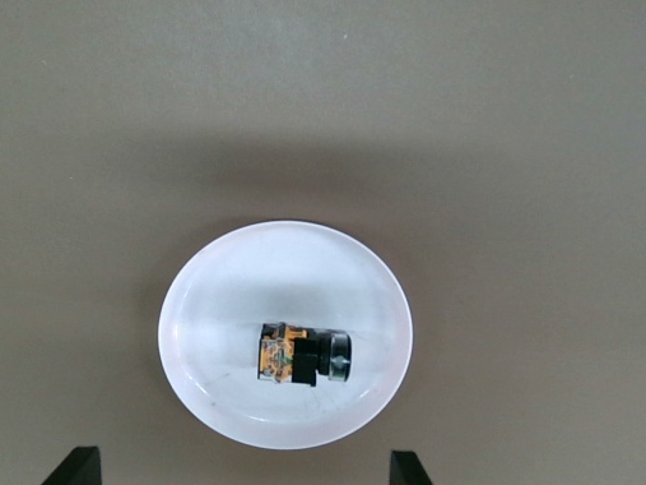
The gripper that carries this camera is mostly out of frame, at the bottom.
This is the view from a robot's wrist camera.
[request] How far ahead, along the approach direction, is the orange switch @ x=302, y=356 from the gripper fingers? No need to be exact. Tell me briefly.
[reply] Still 0.19 metres.
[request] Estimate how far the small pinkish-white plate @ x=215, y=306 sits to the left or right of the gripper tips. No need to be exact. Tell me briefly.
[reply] 0.04 metres to the left or so.
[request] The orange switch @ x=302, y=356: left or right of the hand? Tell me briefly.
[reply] right
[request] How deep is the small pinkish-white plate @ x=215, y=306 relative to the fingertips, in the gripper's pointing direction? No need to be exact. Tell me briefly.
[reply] Around 0.21 metres forward.
